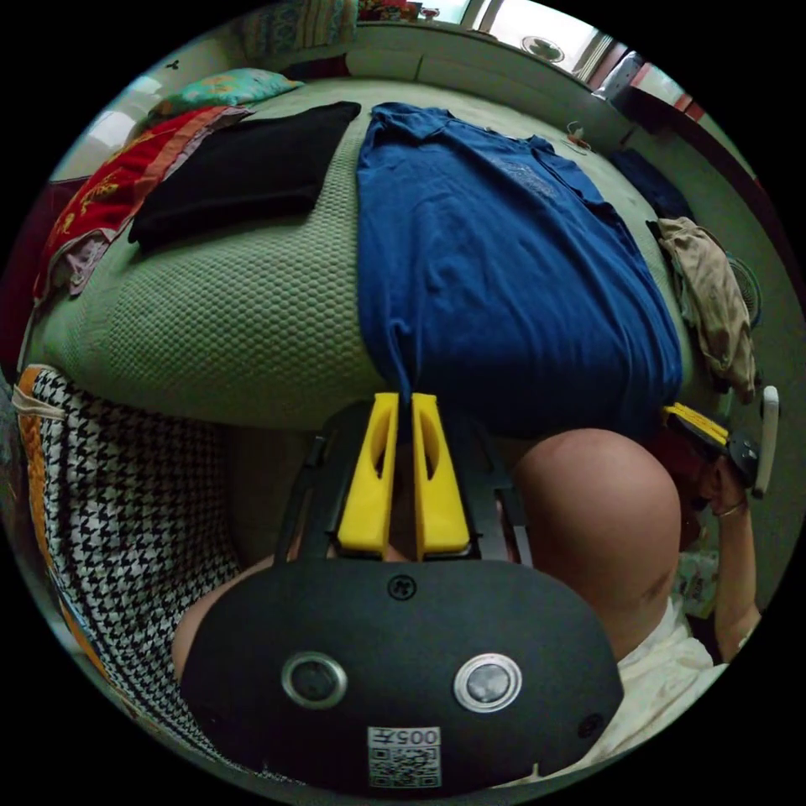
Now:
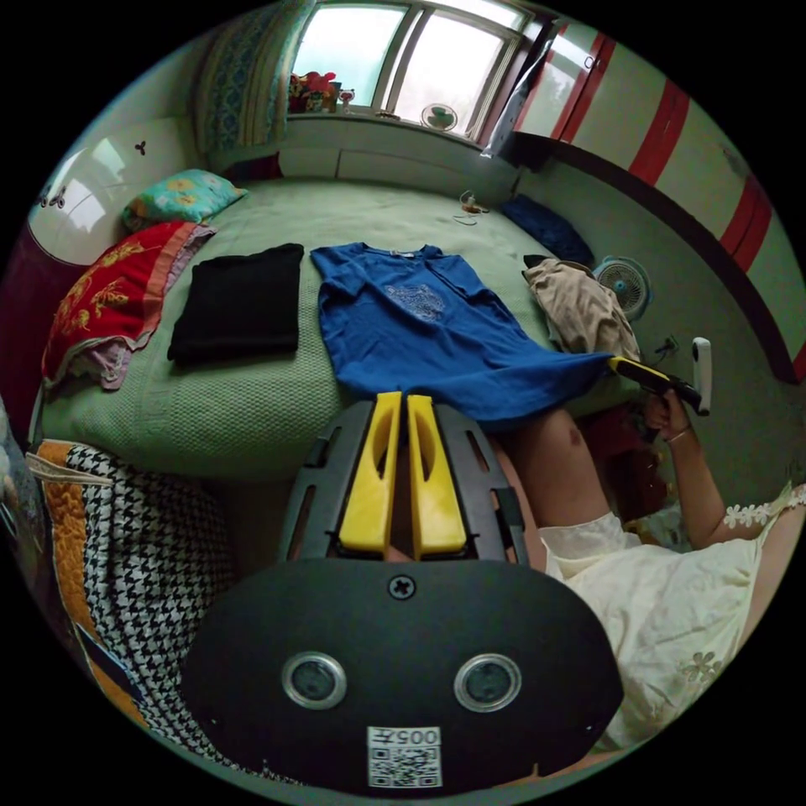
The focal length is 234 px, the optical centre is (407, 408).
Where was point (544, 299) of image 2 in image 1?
[684, 261]
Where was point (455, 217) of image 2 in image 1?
[561, 140]
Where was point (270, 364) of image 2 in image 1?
[259, 233]
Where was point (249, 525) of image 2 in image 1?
[247, 459]
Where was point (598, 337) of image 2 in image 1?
[739, 343]
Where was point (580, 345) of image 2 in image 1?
[721, 342]
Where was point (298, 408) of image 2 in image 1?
[285, 311]
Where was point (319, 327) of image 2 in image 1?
[362, 183]
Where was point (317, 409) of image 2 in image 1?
[323, 316]
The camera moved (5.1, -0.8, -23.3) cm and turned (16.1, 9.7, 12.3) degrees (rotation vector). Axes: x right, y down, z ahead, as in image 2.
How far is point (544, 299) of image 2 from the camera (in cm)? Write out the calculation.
Same point in image 1: (684, 261)
Lens distortion: too large to triangulate
Depth ≈ 65.7 cm
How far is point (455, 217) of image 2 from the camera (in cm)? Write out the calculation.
Same point in image 1: (561, 140)
Lens distortion: too large to triangulate
Depth ≈ 116.9 cm
